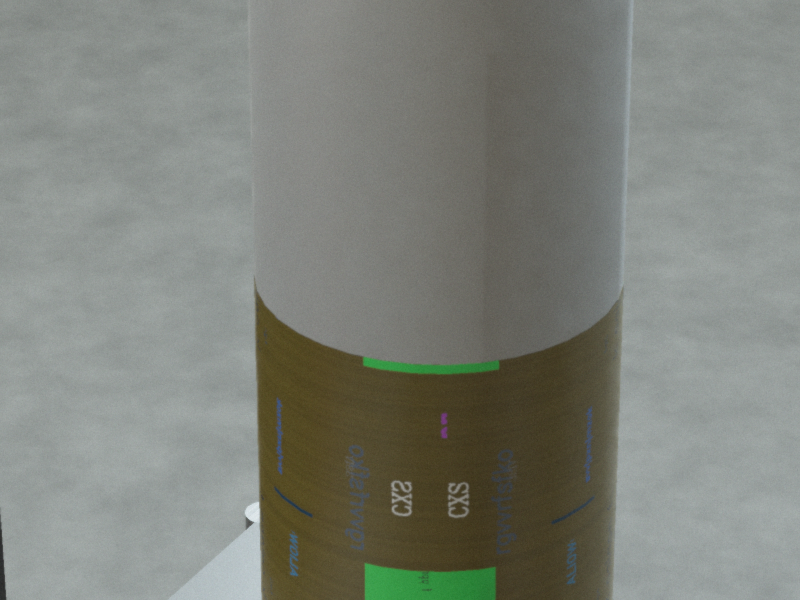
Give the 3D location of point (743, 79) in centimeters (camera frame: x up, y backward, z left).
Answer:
(23.0, -363.7, -35.8)

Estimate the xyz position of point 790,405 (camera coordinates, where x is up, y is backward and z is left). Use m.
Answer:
(-0.093, -3.064, -0.342)

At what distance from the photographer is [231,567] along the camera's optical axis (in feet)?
3.281

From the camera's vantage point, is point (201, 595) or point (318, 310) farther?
point (201, 595)

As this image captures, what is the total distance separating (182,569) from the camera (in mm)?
2839

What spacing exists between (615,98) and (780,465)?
7.265 feet

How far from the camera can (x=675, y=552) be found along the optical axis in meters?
2.860

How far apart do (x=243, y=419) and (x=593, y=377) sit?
223.5 cm

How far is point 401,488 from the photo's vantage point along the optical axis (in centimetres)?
81.1

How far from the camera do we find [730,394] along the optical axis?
3080 millimetres

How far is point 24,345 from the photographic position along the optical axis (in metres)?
3.155

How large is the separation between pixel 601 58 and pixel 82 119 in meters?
2.807

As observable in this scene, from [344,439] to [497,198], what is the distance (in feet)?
0.242

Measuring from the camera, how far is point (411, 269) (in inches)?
30.79

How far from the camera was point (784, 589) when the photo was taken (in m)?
2.813

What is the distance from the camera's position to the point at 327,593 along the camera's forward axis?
83.5 centimetres

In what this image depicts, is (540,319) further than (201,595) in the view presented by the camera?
No

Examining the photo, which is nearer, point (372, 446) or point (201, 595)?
point (372, 446)

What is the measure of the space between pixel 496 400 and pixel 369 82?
0.085 m

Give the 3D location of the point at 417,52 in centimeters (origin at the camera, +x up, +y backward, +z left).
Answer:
(5.4, -75.6, -0.4)

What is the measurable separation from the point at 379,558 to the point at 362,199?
9.5cm
